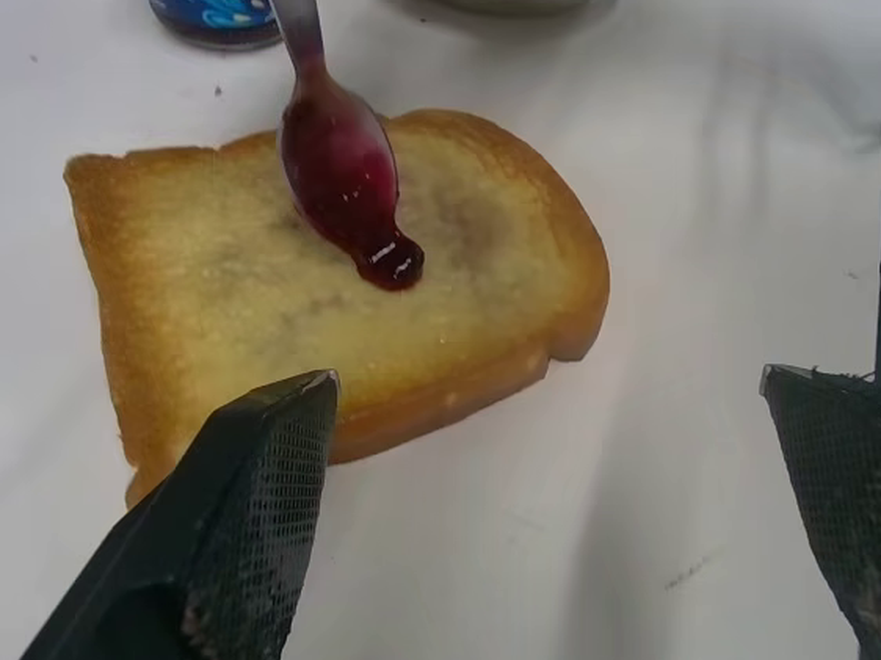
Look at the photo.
**If this photo were flipped upside down, would the metal handle appear above the dark red jam?**
no

**Gust hitting the metal handle on its outward-facing side: would it move right or left in the photo?**
right

